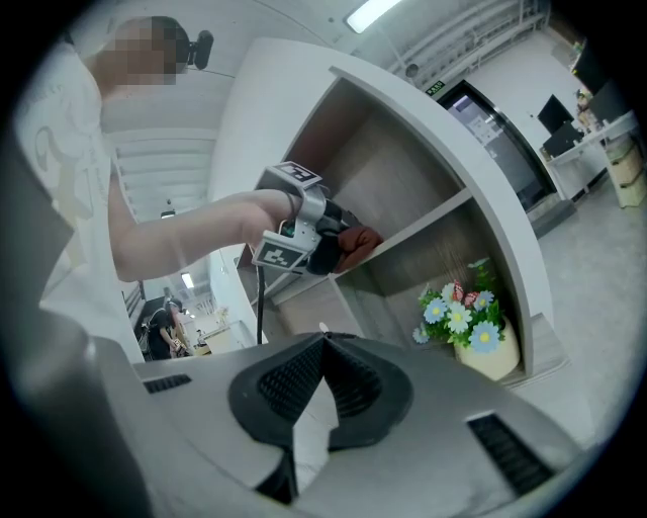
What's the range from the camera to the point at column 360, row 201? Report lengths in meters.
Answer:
0.366
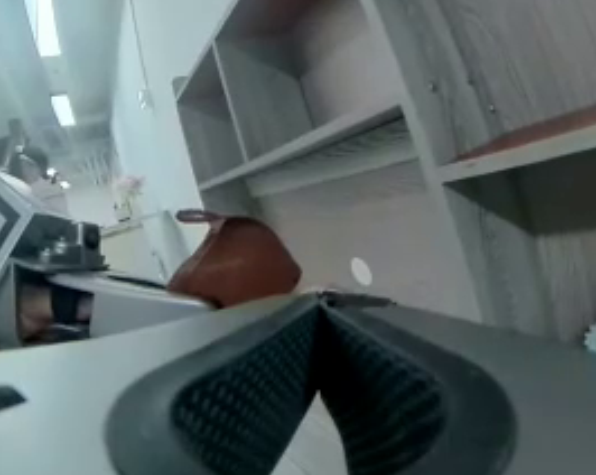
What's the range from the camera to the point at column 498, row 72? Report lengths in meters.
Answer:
0.276
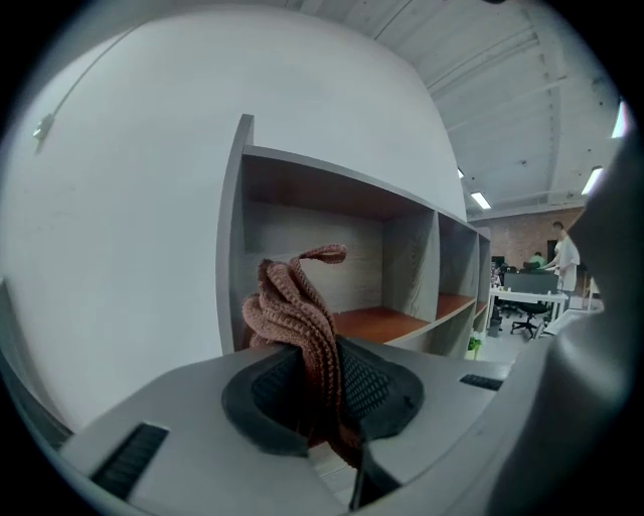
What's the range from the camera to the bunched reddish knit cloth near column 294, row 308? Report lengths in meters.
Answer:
0.090
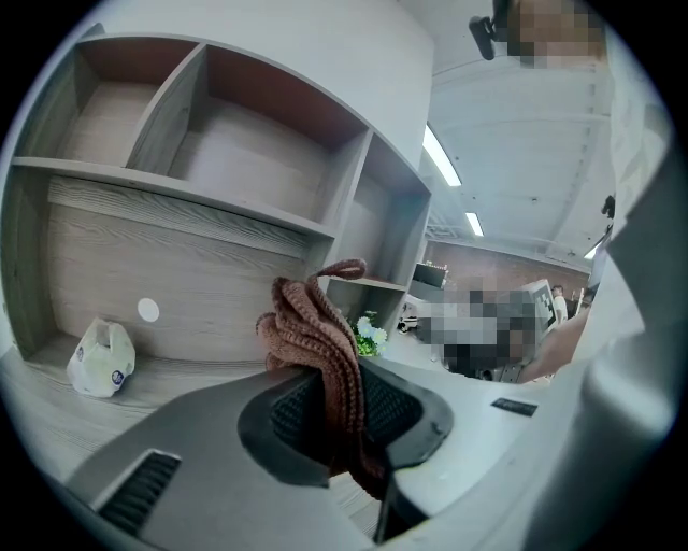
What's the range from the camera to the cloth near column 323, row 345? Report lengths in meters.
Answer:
0.080
